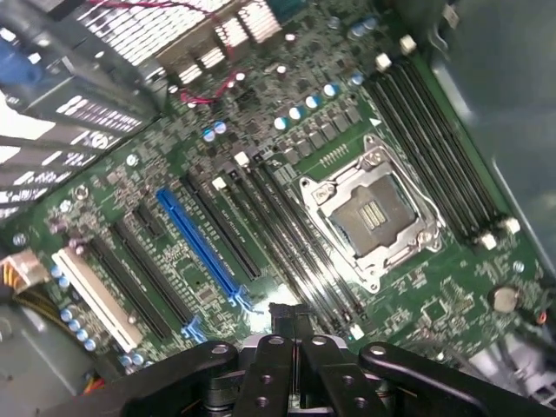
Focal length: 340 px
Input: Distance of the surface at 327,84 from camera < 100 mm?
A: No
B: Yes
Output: A: No
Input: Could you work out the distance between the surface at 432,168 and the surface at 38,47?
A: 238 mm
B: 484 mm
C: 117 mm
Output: A: 238 mm
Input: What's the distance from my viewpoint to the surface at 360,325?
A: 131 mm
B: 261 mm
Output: B: 261 mm
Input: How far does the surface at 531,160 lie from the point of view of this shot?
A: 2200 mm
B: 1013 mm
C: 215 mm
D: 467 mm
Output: C: 215 mm
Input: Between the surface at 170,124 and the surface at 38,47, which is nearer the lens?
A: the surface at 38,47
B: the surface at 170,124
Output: A: the surface at 38,47
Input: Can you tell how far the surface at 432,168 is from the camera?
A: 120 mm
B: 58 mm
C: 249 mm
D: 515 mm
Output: C: 249 mm
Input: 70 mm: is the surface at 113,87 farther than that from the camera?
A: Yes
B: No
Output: A: Yes
